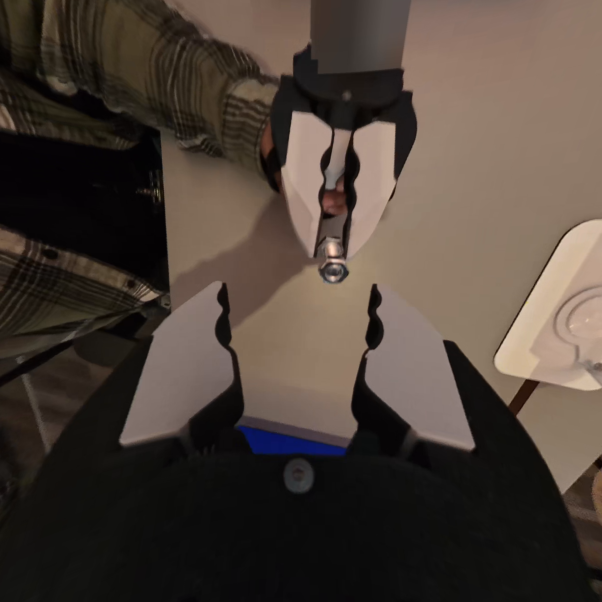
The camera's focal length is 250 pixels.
- Let me know how far beyond the spot at (440,536) the spot at (60,6) sits along the viewing direction. Tell me briefly.
- 17.5cm.
- Distance from the spot at (206,297) to the spot at (60,6)? Answer in a sentence.
- My estimate is 32.0cm.
- How far is the spot at (248,572) from me, looking through this camera? Tell me briefly.
- Roughly 3.8cm from the viewpoint.
